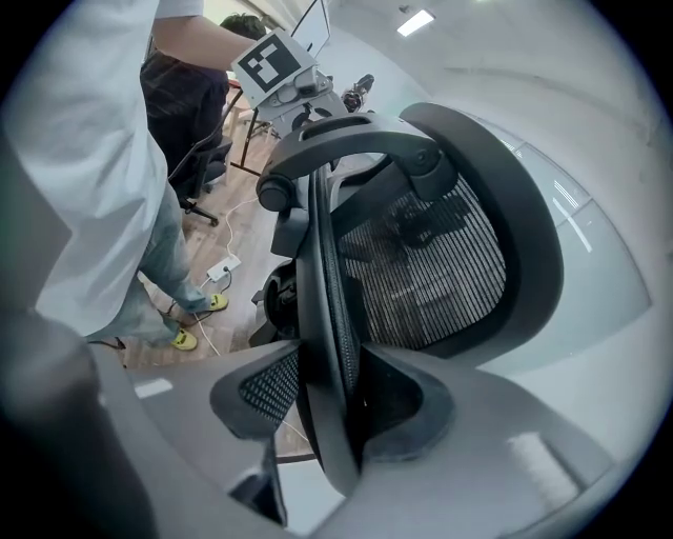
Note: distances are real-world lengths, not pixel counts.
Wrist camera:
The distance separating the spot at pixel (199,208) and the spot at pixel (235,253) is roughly 463mm.
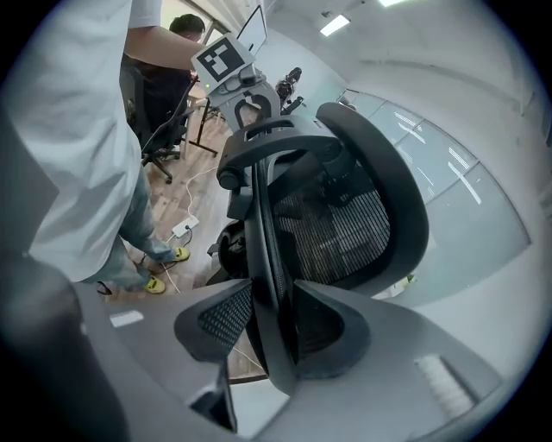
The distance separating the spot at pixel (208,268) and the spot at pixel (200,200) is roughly 679mm.
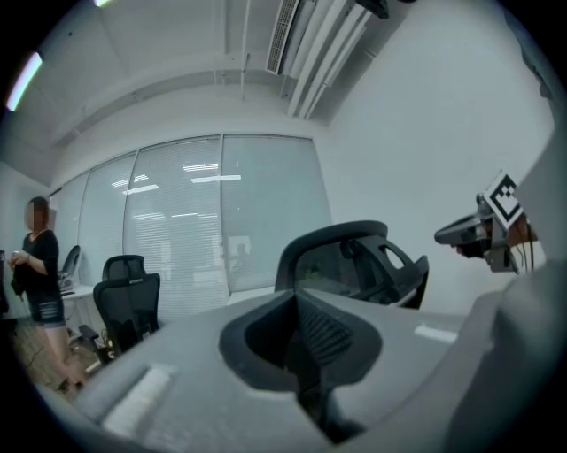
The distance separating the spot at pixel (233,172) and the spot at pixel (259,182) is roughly 279mm.
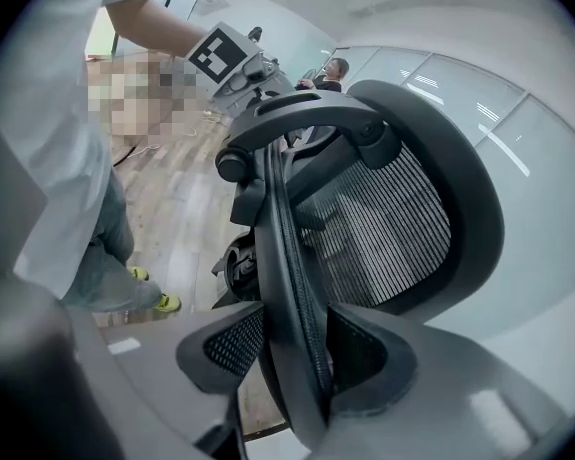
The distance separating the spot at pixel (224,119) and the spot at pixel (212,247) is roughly 2372mm.
